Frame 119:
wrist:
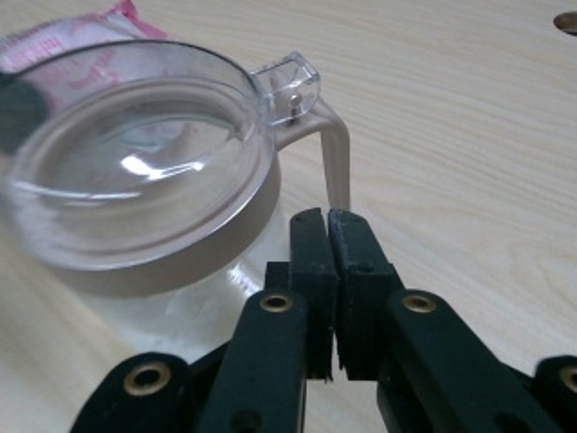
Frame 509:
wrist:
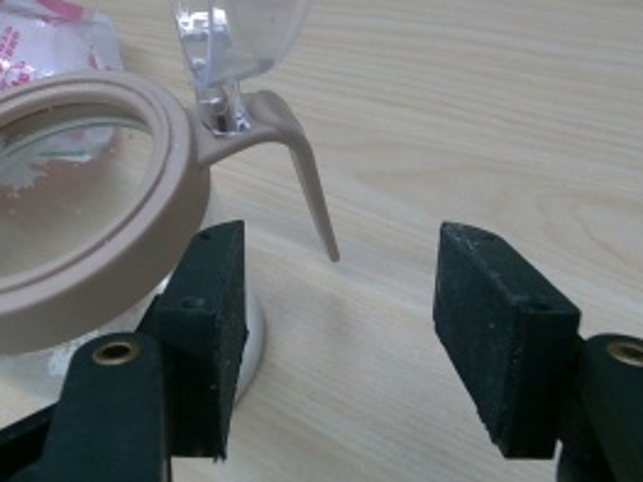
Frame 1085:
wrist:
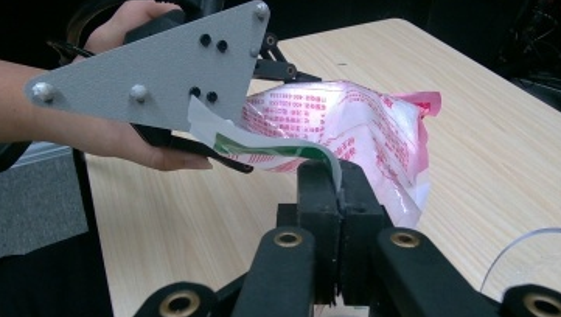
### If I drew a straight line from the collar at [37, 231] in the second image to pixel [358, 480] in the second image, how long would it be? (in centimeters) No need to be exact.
18 centimetres

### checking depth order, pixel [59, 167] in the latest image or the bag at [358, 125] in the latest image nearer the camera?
the bag at [358, 125] in the latest image

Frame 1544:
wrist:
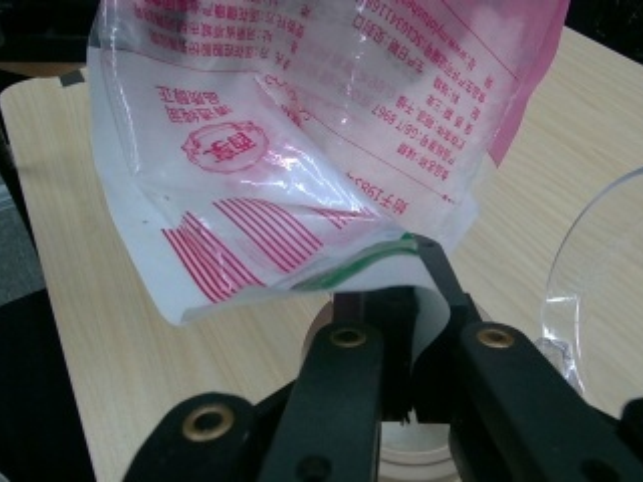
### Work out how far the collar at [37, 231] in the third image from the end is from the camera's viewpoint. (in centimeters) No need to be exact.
24 centimetres

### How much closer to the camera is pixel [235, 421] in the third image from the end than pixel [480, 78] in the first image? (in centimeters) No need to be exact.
11 centimetres

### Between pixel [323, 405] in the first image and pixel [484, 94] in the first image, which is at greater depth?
pixel [484, 94] in the first image

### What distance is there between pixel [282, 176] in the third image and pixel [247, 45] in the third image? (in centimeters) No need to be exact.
24 centimetres

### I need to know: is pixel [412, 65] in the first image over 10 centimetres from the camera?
yes

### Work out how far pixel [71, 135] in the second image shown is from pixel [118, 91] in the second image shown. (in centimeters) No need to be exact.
3 centimetres

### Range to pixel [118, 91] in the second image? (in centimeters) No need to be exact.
14 centimetres

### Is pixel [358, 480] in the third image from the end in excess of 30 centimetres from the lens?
no

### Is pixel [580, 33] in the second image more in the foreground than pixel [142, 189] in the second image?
no

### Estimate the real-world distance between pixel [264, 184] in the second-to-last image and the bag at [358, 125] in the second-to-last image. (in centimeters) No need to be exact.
20 centimetres

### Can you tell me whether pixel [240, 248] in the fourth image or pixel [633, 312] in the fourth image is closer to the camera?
pixel [240, 248] in the fourth image

